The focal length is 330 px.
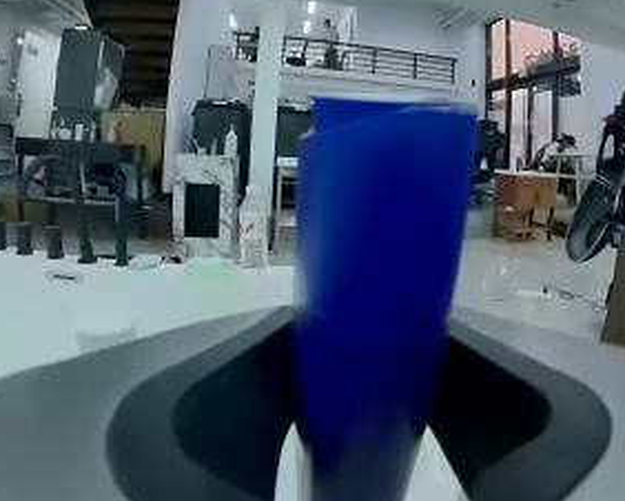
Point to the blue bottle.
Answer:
(377, 318)

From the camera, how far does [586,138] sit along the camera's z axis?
12.622 feet

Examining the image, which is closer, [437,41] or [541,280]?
[541,280]

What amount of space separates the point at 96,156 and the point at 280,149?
5.239 feet

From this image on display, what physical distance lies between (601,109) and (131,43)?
670.2cm

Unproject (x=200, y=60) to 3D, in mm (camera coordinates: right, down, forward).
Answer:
(-1344, -2080, 3347)

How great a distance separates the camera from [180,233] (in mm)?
2573

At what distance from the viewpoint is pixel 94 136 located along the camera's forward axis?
267.9 centimetres

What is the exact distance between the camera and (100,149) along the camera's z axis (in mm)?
2351

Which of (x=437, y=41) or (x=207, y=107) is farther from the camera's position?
(x=437, y=41)

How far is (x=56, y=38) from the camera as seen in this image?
3.592 metres

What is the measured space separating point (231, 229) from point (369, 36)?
4.154 metres

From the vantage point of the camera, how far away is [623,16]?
2.458 meters

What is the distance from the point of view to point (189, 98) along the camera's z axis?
3.199m

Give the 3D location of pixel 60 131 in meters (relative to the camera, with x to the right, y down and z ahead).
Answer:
(-2.322, -0.920, 2.596)

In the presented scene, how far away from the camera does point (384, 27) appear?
181.68 inches

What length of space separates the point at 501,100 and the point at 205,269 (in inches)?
222.12

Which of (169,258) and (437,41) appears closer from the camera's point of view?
(169,258)
